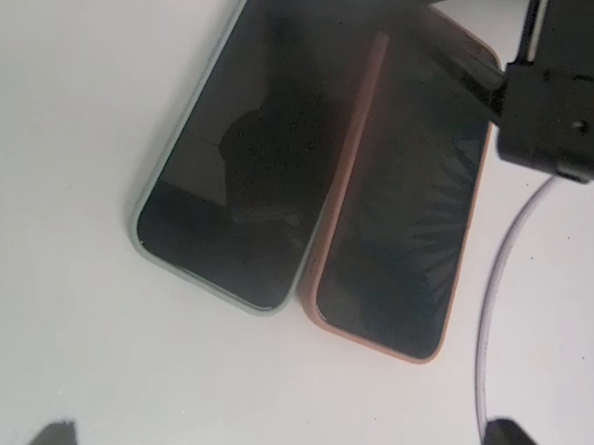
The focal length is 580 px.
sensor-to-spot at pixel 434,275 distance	278 millimeters
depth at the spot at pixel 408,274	273 millimeters
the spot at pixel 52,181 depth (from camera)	226 millimeters
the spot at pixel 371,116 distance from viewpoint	269 millimeters
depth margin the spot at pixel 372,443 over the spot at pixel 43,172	49 millimeters
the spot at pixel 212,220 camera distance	240 millimeters
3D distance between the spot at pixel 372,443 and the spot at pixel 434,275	73 millimeters
